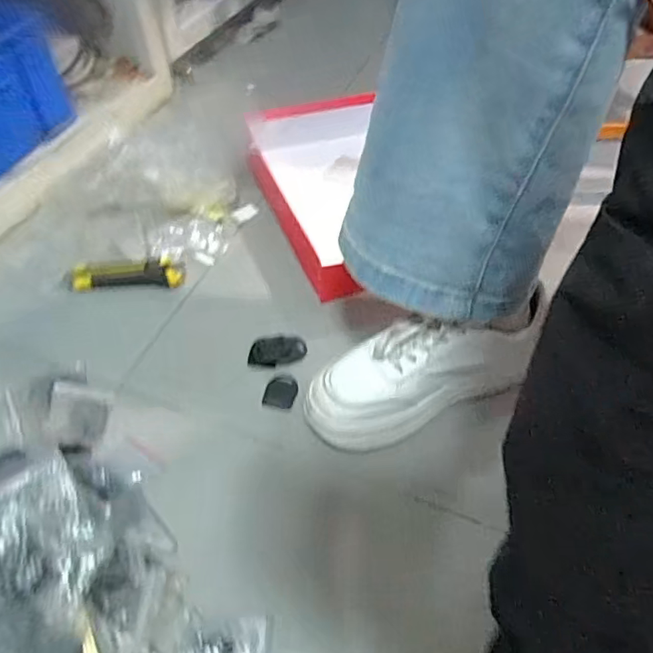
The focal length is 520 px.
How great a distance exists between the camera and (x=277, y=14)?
106.4 cm

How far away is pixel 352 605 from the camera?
0.416m

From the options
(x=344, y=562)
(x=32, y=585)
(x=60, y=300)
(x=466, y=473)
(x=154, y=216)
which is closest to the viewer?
(x=32, y=585)

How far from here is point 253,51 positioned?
100.2 centimetres

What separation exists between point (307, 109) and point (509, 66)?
19.86 inches

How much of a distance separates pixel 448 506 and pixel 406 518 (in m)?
0.039

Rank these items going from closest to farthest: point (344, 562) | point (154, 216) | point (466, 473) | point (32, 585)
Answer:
point (32, 585)
point (344, 562)
point (466, 473)
point (154, 216)

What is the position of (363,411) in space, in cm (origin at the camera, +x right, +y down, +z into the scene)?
(3.2, 7.4, 45.2)

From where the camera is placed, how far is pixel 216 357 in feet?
1.805

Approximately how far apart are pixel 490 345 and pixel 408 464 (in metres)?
0.133

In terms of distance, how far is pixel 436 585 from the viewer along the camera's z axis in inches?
16.63

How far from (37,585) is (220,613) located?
135 mm

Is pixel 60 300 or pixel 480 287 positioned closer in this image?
pixel 480 287

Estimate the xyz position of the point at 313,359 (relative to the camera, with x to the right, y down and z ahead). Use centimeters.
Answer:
(-1.4, 3.5, 55.2)

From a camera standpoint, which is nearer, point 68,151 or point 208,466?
point 208,466

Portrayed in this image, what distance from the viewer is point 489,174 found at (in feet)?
1.166

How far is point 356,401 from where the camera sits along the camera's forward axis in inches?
17.66

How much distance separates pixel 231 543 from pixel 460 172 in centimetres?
34.7

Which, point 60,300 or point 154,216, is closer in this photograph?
point 60,300

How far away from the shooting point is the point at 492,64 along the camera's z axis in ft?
1.007

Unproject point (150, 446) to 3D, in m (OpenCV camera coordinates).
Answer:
(-0.165, 0.112, 0.484)

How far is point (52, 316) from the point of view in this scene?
58.1cm

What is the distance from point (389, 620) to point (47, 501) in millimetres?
284
